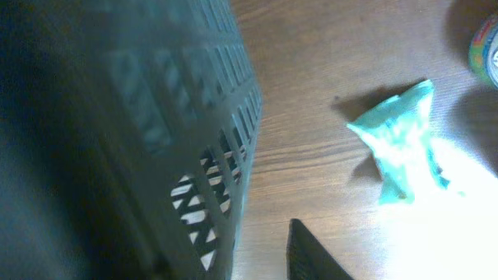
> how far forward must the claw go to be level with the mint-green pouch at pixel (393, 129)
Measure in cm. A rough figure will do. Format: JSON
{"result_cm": 15}
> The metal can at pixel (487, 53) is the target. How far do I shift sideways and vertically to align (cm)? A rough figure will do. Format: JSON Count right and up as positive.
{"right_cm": 20, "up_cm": 4}
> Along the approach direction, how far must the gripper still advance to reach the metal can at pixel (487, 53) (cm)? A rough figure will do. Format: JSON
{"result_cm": 15}
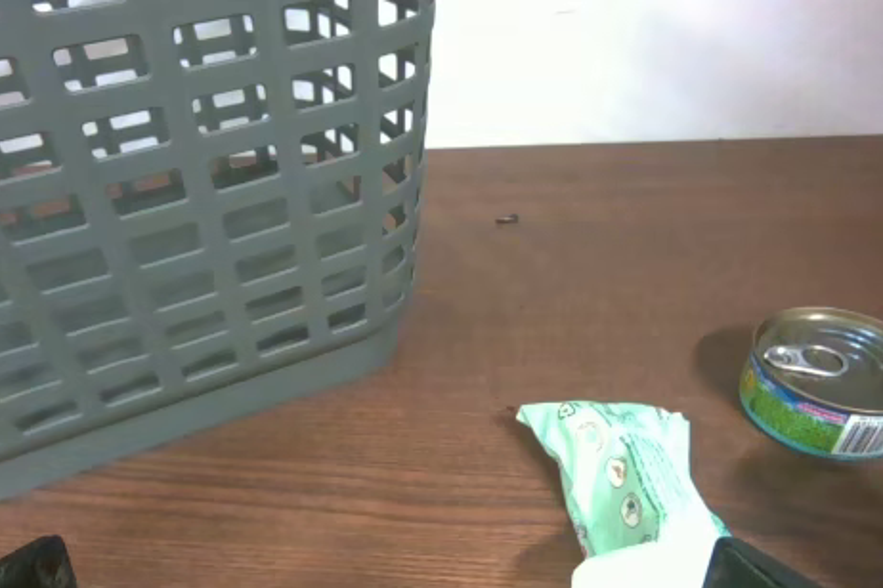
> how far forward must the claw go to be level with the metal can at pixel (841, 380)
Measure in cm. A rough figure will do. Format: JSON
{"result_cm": 18}
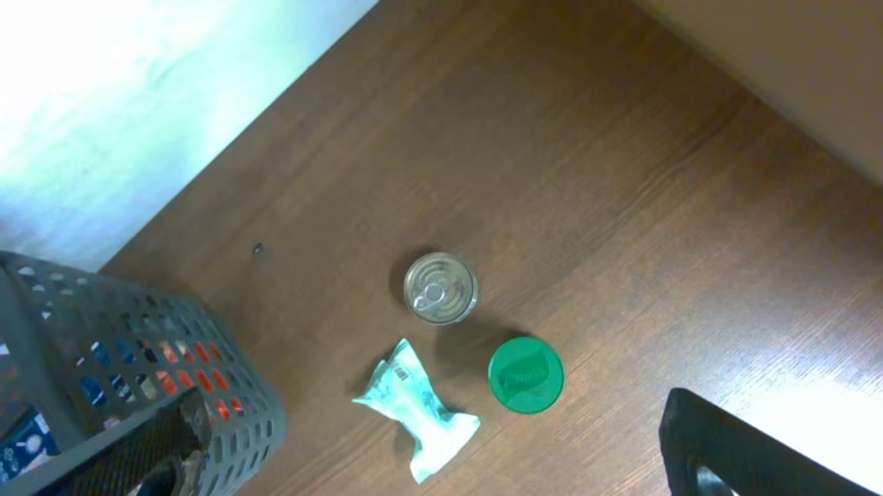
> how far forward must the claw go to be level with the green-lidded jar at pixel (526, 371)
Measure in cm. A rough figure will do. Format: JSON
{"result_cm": 24}
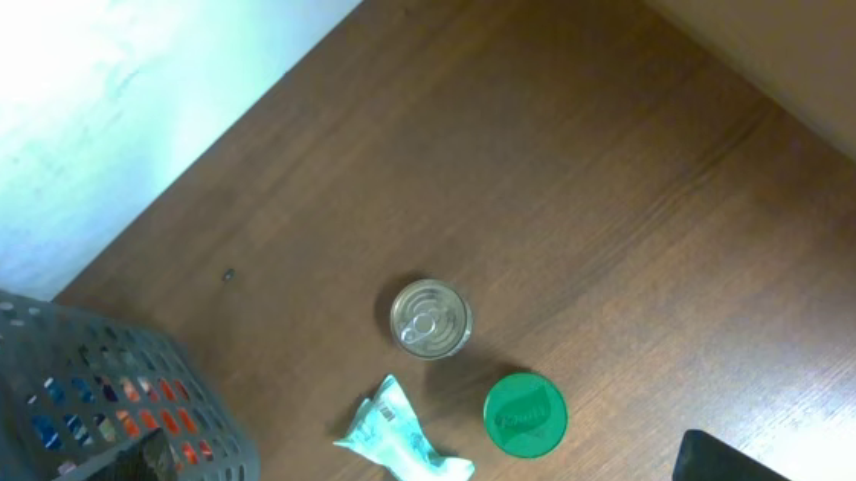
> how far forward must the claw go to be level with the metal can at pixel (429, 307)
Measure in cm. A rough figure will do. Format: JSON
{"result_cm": 34}
